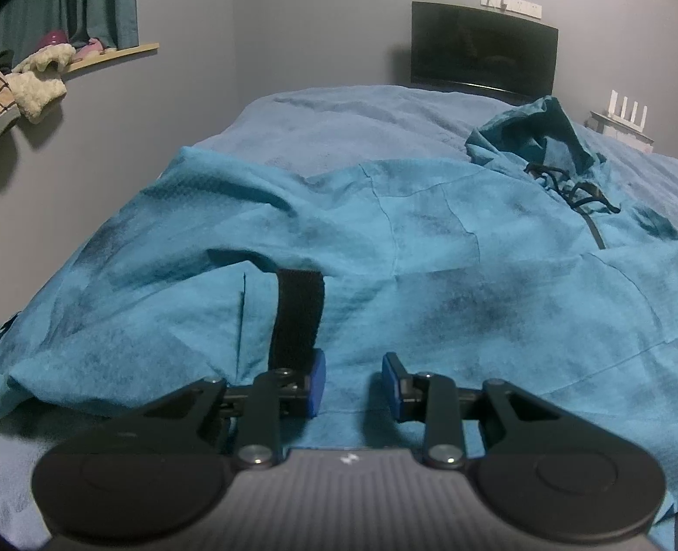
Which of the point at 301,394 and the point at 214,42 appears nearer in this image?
the point at 301,394

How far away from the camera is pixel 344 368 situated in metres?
0.157

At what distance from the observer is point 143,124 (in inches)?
49.55

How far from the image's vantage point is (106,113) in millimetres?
1019

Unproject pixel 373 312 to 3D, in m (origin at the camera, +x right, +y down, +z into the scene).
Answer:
(0.019, 0.020, 0.176)

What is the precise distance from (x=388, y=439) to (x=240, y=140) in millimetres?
532

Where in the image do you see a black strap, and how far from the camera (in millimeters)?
[298, 318], 155 millimeters

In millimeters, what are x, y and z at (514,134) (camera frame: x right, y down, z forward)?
(290, -237, 450)

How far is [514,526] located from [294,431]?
0.373 feet

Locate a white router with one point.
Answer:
(627,123)

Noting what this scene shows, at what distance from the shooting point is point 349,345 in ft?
0.539

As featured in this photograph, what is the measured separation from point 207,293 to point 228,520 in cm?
13.0

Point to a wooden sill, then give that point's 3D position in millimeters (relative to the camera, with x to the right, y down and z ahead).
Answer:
(115, 56), at (-985, -968, 923)

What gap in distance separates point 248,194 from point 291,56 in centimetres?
202.7

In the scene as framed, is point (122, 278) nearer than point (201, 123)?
Yes

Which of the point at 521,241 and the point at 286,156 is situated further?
the point at 286,156

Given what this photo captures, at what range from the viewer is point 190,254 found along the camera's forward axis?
7.60 inches

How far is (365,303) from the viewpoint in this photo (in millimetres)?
177

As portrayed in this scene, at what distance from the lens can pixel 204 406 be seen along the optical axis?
0.078 metres

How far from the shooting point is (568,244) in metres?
0.250

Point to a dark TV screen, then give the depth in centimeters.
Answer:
[485,58], 131.2 centimeters
